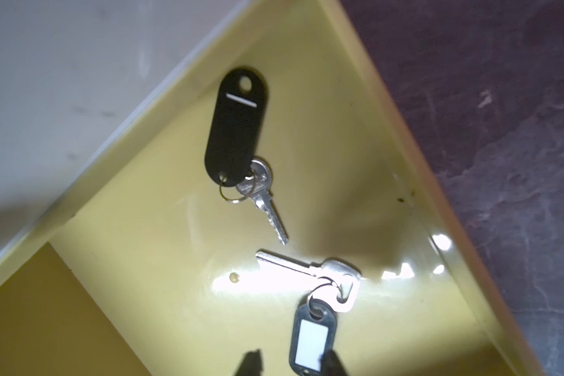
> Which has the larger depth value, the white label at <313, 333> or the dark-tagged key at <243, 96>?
the white label
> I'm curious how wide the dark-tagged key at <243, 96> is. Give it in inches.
about 0.9 inches
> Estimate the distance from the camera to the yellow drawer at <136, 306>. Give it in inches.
about 6.5 inches
